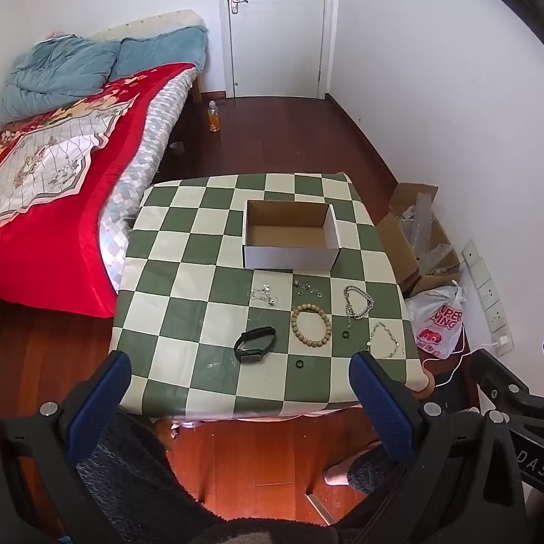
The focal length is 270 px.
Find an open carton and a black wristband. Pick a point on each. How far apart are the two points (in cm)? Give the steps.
Open carton: pixel (419, 237), depth ≈ 93.7 cm
Black wristband: pixel (255, 345), depth ≈ 43.8 cm
Difference across the image ≈ 79.2 cm
Depth difference = 93.7 − 43.8 = 49.9 cm
Distance = √(difference across the image² + depth difference²) = √(79.2² + 49.9²) = 93.6 cm
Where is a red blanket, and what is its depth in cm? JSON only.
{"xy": [33, 224], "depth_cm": 55.6}
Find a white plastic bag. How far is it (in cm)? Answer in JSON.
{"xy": [438, 323], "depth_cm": 70.4}
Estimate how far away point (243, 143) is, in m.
1.593
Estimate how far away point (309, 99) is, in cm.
206.7
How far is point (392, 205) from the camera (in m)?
0.954
